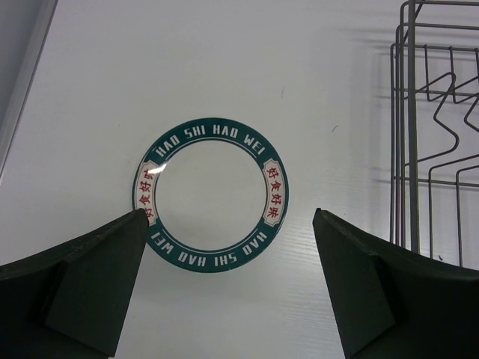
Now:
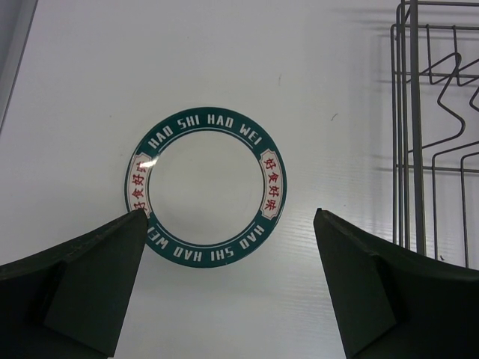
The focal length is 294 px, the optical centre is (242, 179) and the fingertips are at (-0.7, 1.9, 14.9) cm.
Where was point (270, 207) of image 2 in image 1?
[272, 214]
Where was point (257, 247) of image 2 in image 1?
[260, 254]
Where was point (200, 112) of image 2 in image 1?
[206, 122]
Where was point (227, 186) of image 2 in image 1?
[231, 194]
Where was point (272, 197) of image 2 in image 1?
[274, 205]
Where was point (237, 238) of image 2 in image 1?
[240, 244]
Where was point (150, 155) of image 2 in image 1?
[157, 163]
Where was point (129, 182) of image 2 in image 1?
[136, 189]
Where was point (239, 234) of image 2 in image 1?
[242, 240]
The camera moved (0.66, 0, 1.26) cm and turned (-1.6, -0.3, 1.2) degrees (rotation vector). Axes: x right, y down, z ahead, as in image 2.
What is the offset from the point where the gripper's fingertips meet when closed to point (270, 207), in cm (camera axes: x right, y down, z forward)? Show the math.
Match in image 1: (272, 214)
Lens distortion: small
Without the rotation = (272, 214) rotated by (1.6, 0.3, -1.2) degrees = (274, 205)
Disparity in x = 274 - 270 = 4 px, too small to triangulate
Estimated depth ≈ 32.4 cm
Right of the camera = (x - centre x) · depth / focal length = (270 - 242) · 32.4 / 294 = 3.1 cm
Down from the camera = (y - centre y) · depth / focal length = (207 - 179) · 32.4 / 294 = 3.1 cm
Offset = (right, down, depth) - fingertips = (3.1, 3.1, 32.4) - (-0.7, 1.9, 14.9) = (3.8, 1.2, 17.5) cm
Would closing now pinch that exact spot? no
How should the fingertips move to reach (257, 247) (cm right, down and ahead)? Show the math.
Match in image 1: (260, 254)
Lens distortion: small
Without the rotation = (260, 254) rotated by (1.6, 0.3, -1.2) degrees = (263, 245)
Disparity in x = 263 - 257 = 6 px, too small to triangulate
Estimated depth ≈ 31.4 cm
Right of the camera = (x - centre x) · depth / focal length = (257 - 242) · 31.4 / 294 = 1.6 cm
Down from the camera = (y - centre y) · depth / focal length = (247 - 179) · 31.4 / 294 = 7.3 cm
Offset = (right, down, depth) - fingertips = (1.6, 7.3, 31.4) - (-0.7, 1.9, 14.9) = (2.3, 5.4, 16.5) cm
Would closing now pinch that exact spot? no
